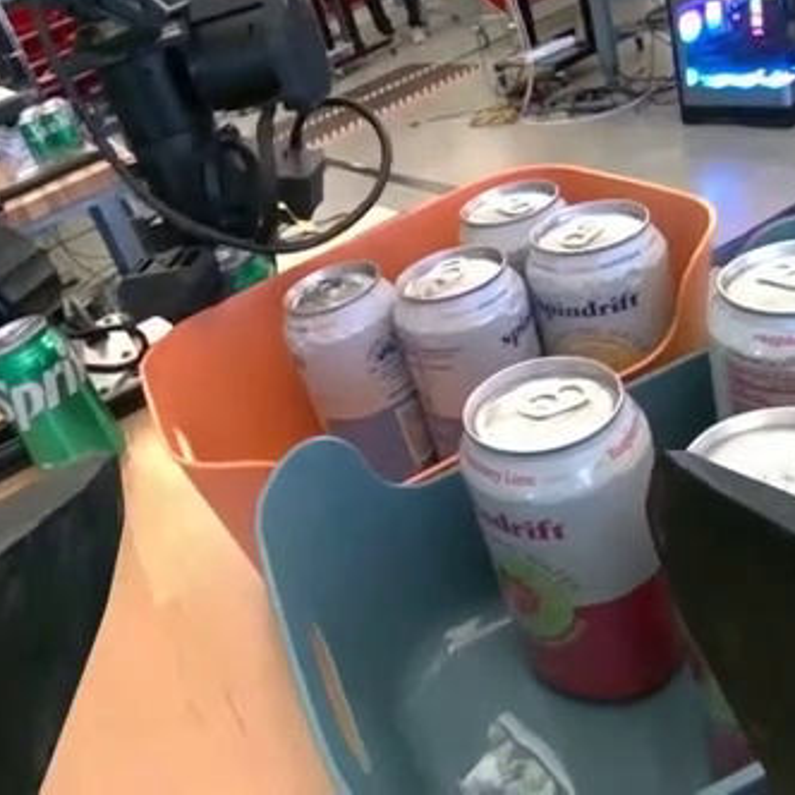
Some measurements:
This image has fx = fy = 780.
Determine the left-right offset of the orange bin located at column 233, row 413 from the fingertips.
The TCP must translate sideways to align with the orange bin located at column 233, row 413, by 6.5 centimetres to the left.
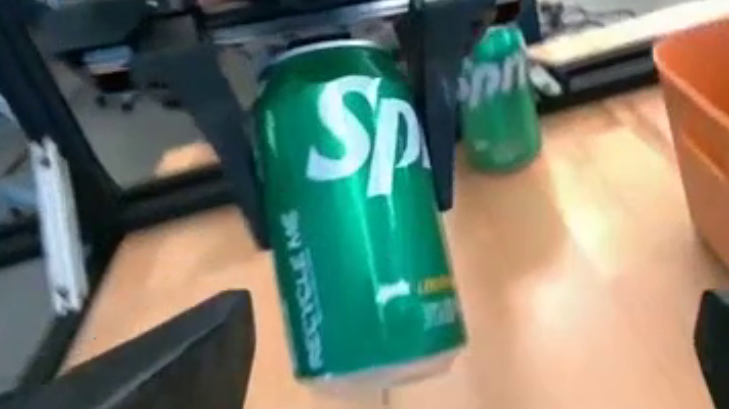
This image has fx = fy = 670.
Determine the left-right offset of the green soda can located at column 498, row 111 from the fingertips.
The TCP must translate sideways to align with the green soda can located at column 498, row 111, by 4.8 centimetres to the right.
